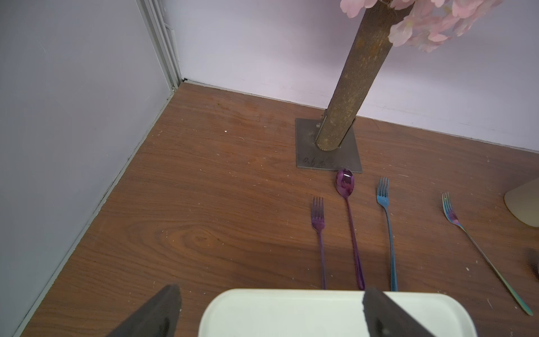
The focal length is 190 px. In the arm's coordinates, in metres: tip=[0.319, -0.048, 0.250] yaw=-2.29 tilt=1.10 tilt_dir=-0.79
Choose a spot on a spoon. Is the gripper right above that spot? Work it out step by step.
Spoon: at (345, 177)
Where the gripper would land: (249, 316)
Offset right in the image ≈ 0.186 m
Offset up in the image ≈ 0.225 m
Image right, in the arm's axes = (cos(yaw), sin(yaw)) = (cos(-2.29), sin(-2.29)) = (-0.659, -0.752)
Image up, in the arm's axes = (-sin(yaw), cos(yaw)) = (0.752, -0.659)
Move = offset right × image right + offset up × image up = 0.186 × (-0.659, -0.752) + 0.225 × (0.752, -0.659) = (0.047, -0.288) m
New position = tip + move = (0.319, -0.048) + (0.047, -0.288) = (0.366, -0.336) m
Length of the move = √(0.047² + (-0.288)²) = 0.292 m
Lined up (within 0.02 m)? 0.292 ≥ 0.02, so no
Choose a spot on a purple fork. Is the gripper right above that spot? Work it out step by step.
Purple fork: at (317, 212)
Where the gripper would land: (249, 316)
Offset right in the image ≈ 0.124 m
Offset up in the image ≈ 0.159 m
Image right, in the arm's axes = (cos(yaw), sin(yaw)) = (cos(-2.29), sin(-2.29)) = (-0.659, -0.752)
Image up, in the arm's axes = (-sin(yaw), cos(yaw)) = (0.752, -0.659)
Move = offset right × image right + offset up × image up = 0.124 × (-0.659, -0.752) + 0.159 × (0.752, -0.659) = (0.038, -0.198) m
New position = tip + move = (0.319, -0.048) + (0.038, -0.198) = (0.357, -0.246) m
Length of the move = √(0.038² + (-0.198)²) = 0.202 m
Lined up (within 0.02 m)? 0.202 ≥ 0.02, so no
